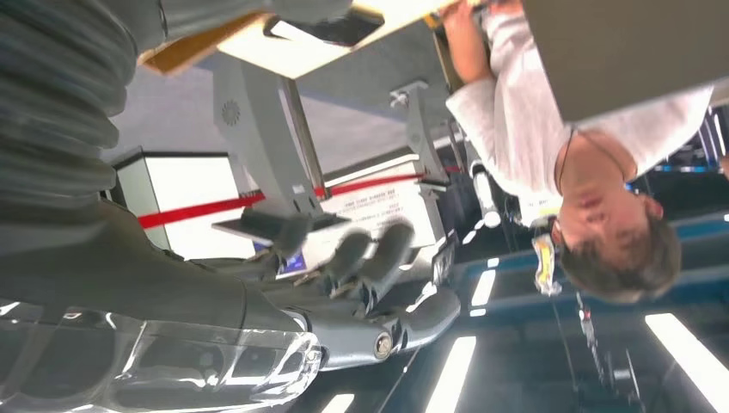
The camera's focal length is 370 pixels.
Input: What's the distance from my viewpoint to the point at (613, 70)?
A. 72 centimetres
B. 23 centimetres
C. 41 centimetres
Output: B
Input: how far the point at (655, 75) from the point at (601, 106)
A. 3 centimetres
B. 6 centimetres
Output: A
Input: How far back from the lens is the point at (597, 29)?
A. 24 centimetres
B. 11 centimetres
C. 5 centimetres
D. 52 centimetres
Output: A
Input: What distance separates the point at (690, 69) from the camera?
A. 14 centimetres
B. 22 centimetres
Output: B
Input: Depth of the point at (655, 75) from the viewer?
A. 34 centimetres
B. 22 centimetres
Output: B
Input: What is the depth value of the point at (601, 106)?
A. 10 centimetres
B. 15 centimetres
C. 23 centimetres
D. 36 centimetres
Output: C
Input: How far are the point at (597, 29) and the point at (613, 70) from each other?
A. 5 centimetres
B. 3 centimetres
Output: B
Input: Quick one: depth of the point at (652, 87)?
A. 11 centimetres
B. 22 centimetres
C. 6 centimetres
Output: B
